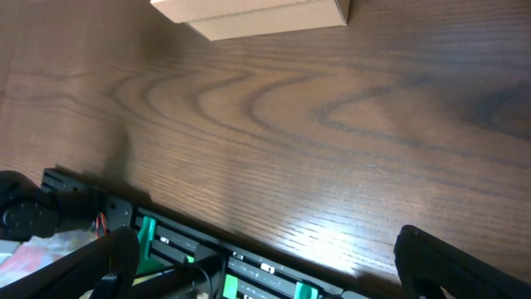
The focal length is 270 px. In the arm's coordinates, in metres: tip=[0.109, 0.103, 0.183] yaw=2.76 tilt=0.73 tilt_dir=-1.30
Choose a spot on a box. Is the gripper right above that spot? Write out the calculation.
Box: at (224, 19)
Spot straight below the gripper: (359, 207)
Offset right in the picture ~ -0.130 m
Offset up in the picture ~ 0.209 m
Picture right, in the arm's axes = (cos(yaw), sin(yaw)) = (cos(2.76), sin(2.76)) = (-0.928, 0.372)
Picture up, in the arm's axes = (-sin(yaw), cos(yaw)) = (-0.372, -0.928)
Move = offset right * picture right + offset up * picture up = -0.130 * (-0.928, 0.372) + 0.209 * (-0.372, -0.928) = (0.043, -0.242) m
New position = tip + move = (0.109, 0.103) + (0.043, -0.242) = (0.152, -0.139) m
Distance to move = sqrt(0.043**2 + (-0.242)**2) = 0.246 m
Lined up (within 0.02 m)? 0.246 >= 0.02, so no
